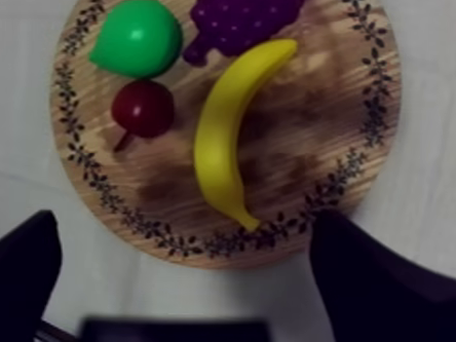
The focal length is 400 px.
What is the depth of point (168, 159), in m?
0.332
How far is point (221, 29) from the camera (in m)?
0.281
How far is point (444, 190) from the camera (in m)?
0.277
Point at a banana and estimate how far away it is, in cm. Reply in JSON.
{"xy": [260, 62], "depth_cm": 28.4}
